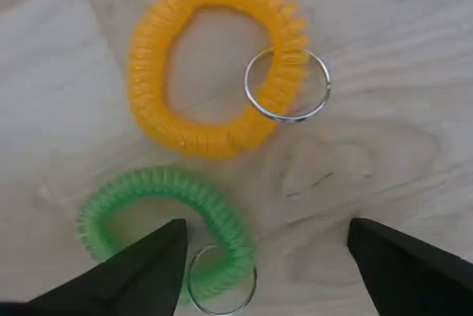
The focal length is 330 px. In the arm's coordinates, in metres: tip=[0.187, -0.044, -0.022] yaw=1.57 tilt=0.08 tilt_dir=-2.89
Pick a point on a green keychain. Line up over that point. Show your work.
Green keychain: at (226, 226)
Going straight down, the gripper lands at: (268, 229)
Gap right in the picture ~ -0.013 m
Gap up in the picture ~ 0.008 m
Picture right, in the arm's axes = (cos(yaw), sin(yaw)) = (cos(1.57), sin(1.57)) = (0.001, 1.000)
Picture up, in the arm's axes = (-sin(yaw), cos(yaw)) = (-1.000, 0.001)
Move = gap right * picture right + gap up * picture up = -0.013 * (0.001, 1.000) + 0.008 * (-1.000, 0.001) = (-0.008, -0.013) m
Target = tip + move = (0.187, -0.044) + (-0.008, -0.013) = (0.179, -0.057) m
Distance to move = sqrt((-0.008)**2 + (-0.013)**2) = 0.015 m
Already lined up (within 0.02 m)? 0.015 < 0.02, so yes
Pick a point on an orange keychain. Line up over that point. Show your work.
Orange keychain: at (214, 73)
Going straight down, the gripper lands at: (268, 229)
Gap right in the picture ~ -0.016 m
Gap up in the picture ~ 0.050 m
Picture right, in the arm's axes = (cos(yaw), sin(yaw)) = (cos(1.57), sin(1.57)) = (0.001, 1.000)
Picture up, in the arm's axes = (-sin(yaw), cos(yaw)) = (-1.000, 0.001)
Move = gap right * picture right + gap up * picture up = -0.016 * (0.001, 1.000) + 0.050 * (-1.000, 0.001) = (-0.050, -0.016) m
Target = tip + move = (0.187, -0.044) + (-0.050, -0.016) = (0.137, -0.060) m
Distance to move = sqrt((-0.050)**2 + (-0.016)**2) = 0.052 m
Already lined up (within 0.02 m)? 0.052 >= 0.02, so no
